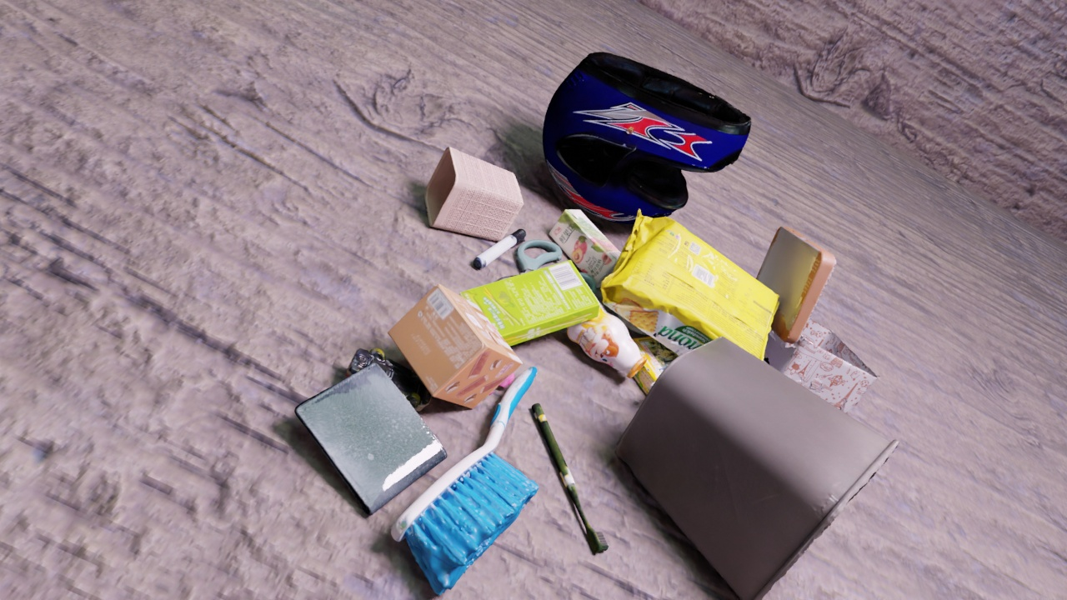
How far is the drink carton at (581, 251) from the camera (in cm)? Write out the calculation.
Opposite edges: (559, 216), (612, 271)
Real size across the view ≈ 11.4 cm
Apparent size = sqrt((612 - 559)^2 + (271 - 216)^2) = 76 px
Focal length ≈ 760 px
Depth = focal length * real size / apparent size = 760 * 11.4 / 76 = 114.0 cm
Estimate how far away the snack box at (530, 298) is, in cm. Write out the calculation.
Opposite edges: (461, 293), (600, 308)
Real size across the view ≈ 17.3 cm
Apparent size = sqrt((600 - 461)^2 + (308 - 293)^2) = 140 px
Depth = focal length * real size / apparent size = 760 * 17.3 / 140 = 93.9 cm
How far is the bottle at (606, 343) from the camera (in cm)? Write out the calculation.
Opposite edges: (575, 325), (633, 376)
Real size across the view ≈ 9.9 cm
Apparent size = sqrt((633 - 575)^2 + (376 - 325)^2) = 77 px
Depth = focal length * real size / apparent size = 760 * 9.9 / 77 = 97.7 cm
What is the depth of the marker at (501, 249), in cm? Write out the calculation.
Opposite edges: (472, 267), (525, 231)
Real size across the view ≈ 9.0 cm
Apparent size = sqrt((525 - 472)^2 + (267 - 231)^2) = 64 px
Depth = focal length * real size / apparent size = 760 * 9.0 / 64 = 106.9 cm
